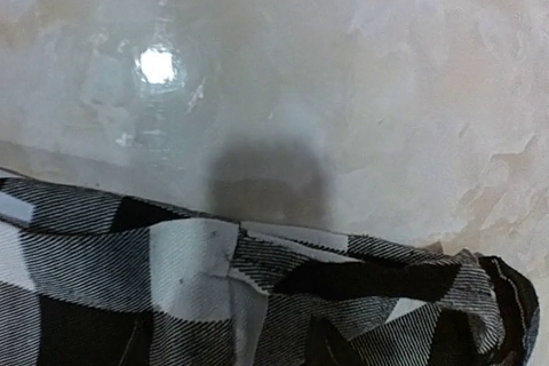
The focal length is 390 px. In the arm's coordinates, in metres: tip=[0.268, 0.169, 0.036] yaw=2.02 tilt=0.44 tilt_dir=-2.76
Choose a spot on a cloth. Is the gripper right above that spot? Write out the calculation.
Cloth: pixel (13, 294)
Going straight down, the gripper lands at: (226, 324)
Gap right in the picture ≈ -0.065 m
Gap up in the picture ≈ 0.006 m
Picture right, in the arm's axes = (cos(yaw), sin(yaw)) = (cos(2.02), sin(2.02)) = (-0.434, 0.901)
Picture up, in the arm's axes = (-sin(yaw), cos(yaw)) = (-0.901, -0.434)
Move = gap right * picture right + gap up * picture up = -0.065 * (-0.434, 0.901) + 0.006 * (-0.901, -0.434) = (0.023, -0.061) m
Target = tip + move = (0.268, 0.169) + (0.023, -0.061) = (0.291, 0.108) m
Length of the move = sqrt(0.023^2 + (-0.061)^2) = 0.065 m
Lined up (within 0.02 m)? 0.065 >= 0.02, so no
